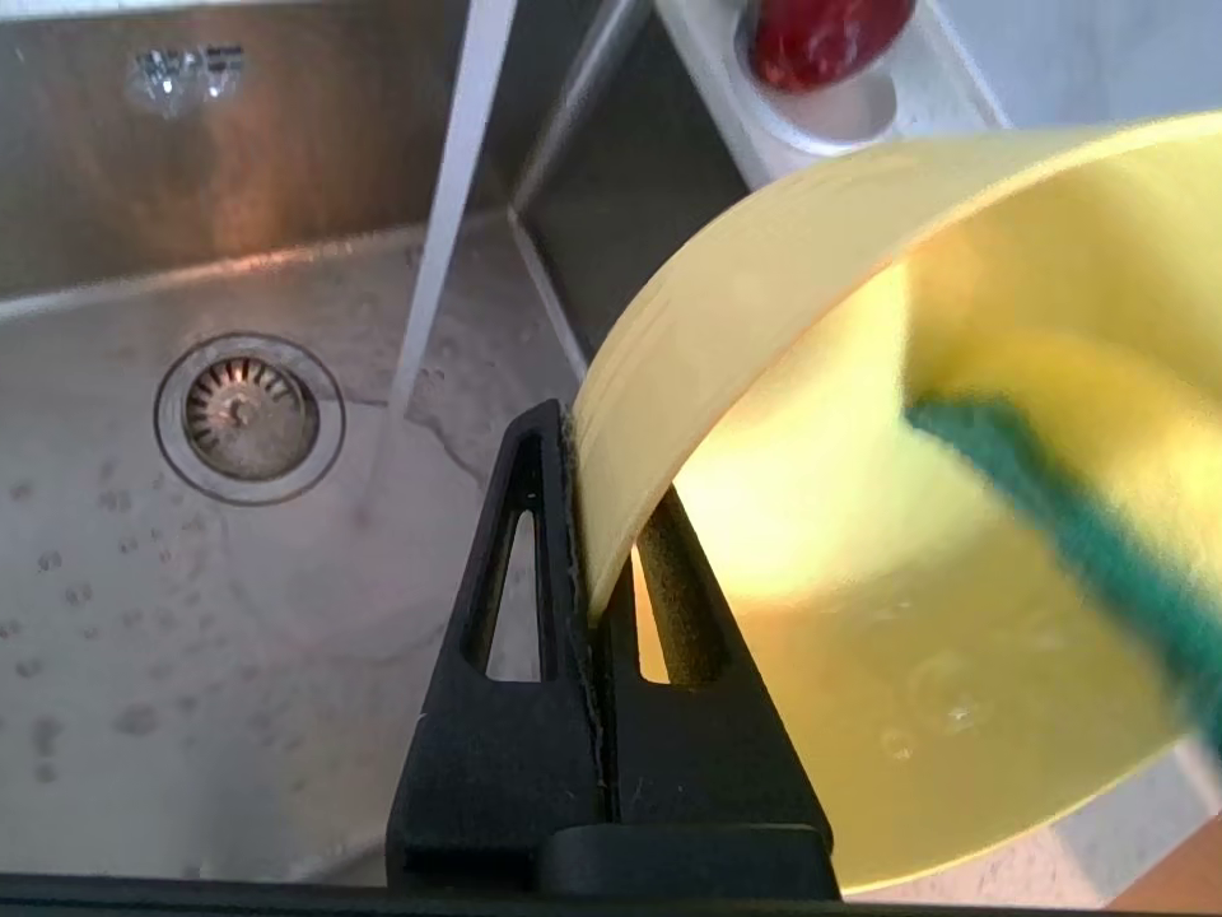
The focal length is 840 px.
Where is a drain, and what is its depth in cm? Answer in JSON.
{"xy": [250, 403], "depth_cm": 55.1}
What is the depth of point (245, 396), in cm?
55.2
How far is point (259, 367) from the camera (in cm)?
56.2
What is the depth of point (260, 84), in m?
0.443
